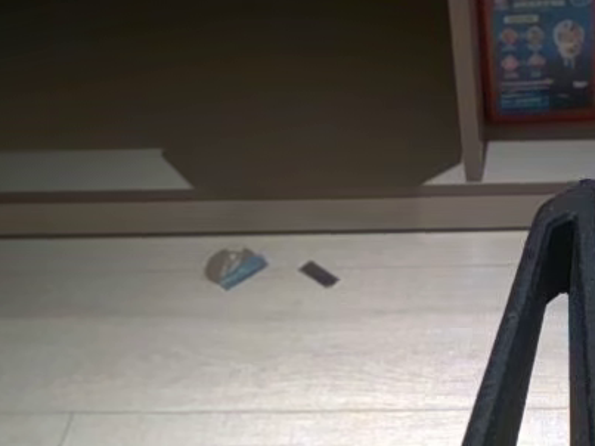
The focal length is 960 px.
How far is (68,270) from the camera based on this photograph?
117.1cm

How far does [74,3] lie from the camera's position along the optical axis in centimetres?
146.0

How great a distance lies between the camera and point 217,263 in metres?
1.134

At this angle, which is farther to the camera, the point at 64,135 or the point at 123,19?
the point at 123,19

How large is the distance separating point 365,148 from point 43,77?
1.498 feet

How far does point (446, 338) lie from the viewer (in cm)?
99.0

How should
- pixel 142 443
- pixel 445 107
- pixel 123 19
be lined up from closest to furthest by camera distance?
pixel 142 443, pixel 445 107, pixel 123 19

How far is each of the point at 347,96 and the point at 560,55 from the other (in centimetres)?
28.0

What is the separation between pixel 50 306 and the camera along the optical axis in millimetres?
1133

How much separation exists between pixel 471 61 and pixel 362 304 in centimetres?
28.7

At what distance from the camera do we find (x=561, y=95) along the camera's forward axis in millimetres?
1070

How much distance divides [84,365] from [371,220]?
0.337m

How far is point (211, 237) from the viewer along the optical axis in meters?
1.167

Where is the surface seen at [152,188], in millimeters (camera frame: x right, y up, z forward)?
(-154, 39, 1142)

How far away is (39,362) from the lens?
3.537 feet

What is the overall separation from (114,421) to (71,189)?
29.4 cm

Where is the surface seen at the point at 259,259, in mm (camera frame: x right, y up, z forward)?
(-38, -41, 1126)

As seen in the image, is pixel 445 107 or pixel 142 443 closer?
pixel 142 443

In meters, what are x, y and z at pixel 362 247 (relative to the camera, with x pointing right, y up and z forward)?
(0.077, -0.027, 1.111)

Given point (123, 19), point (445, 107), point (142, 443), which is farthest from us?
point (123, 19)

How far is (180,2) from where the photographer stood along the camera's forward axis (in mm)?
1425

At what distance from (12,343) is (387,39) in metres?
0.579
